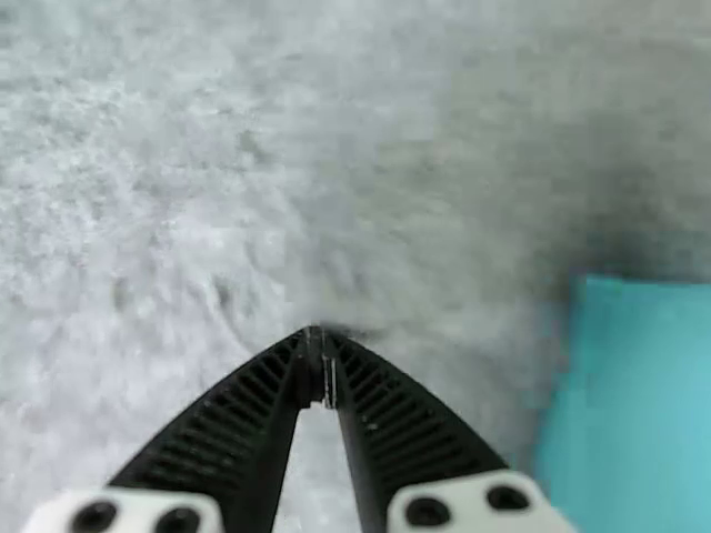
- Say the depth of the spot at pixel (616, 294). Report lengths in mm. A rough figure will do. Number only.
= 118
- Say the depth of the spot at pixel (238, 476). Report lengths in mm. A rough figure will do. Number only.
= 82
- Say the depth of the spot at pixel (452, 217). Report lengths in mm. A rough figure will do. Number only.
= 112
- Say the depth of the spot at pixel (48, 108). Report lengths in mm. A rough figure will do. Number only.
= 102
